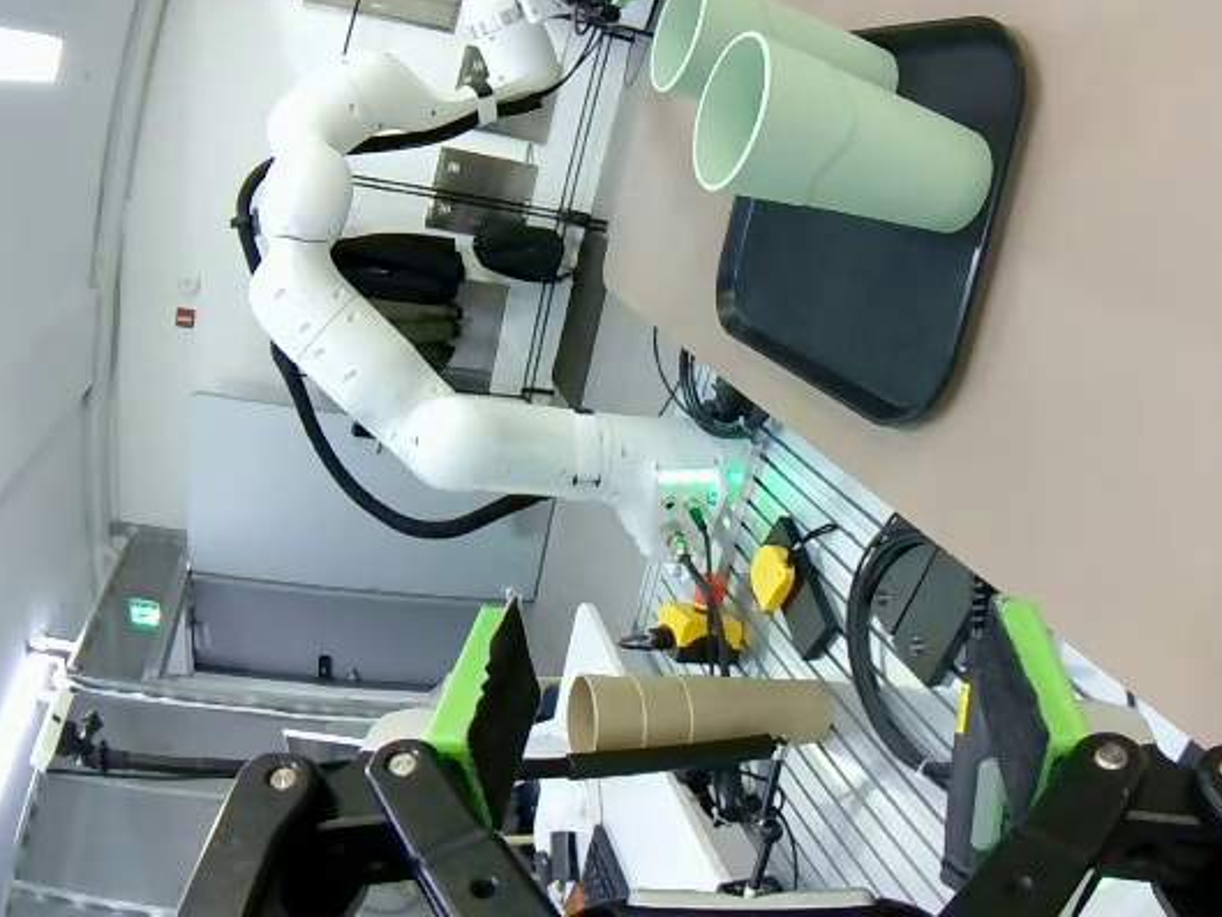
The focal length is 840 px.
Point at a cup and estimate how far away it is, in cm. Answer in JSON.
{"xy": [795, 130], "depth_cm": 39.8}
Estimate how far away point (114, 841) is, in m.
2.195
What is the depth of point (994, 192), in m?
0.455
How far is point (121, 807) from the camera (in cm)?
234.1
